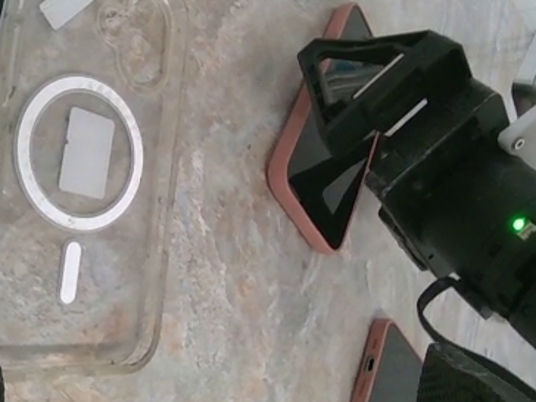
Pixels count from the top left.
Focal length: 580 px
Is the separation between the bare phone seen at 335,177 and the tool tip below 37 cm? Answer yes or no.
Yes.
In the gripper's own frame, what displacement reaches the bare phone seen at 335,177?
7.1 cm right, 7.3 cm down, 21.4 cm forward.
